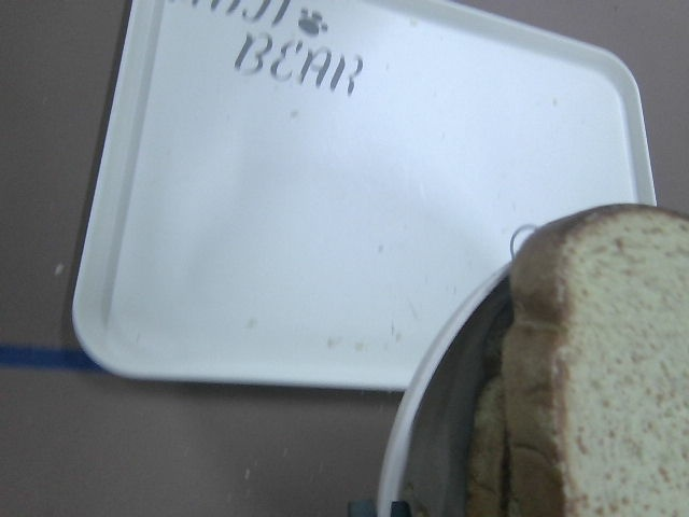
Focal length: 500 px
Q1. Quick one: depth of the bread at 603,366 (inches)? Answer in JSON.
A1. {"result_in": 3.9}

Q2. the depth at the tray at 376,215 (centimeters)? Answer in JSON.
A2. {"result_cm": 30.1}

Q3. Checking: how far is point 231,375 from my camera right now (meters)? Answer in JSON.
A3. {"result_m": 0.254}

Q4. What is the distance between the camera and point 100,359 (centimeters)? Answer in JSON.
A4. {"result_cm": 23.7}

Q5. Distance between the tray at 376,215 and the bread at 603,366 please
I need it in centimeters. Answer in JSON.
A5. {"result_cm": 21.0}

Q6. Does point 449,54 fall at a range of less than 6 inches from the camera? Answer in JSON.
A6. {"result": false}

